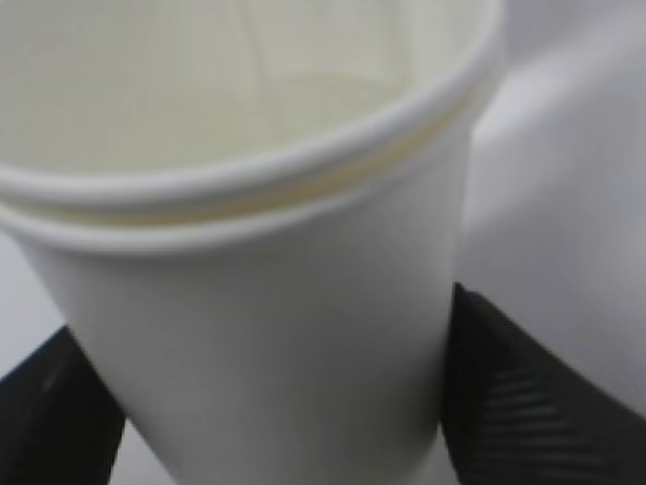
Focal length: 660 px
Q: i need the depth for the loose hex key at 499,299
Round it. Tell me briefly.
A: I can't find the loose hex key in this picture.
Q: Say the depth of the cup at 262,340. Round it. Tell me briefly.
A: The camera sees the cup at 262,340 at a depth of 0.08 m.
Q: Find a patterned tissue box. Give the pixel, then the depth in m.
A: I can't answer that: there isn't a patterned tissue box in the photo.
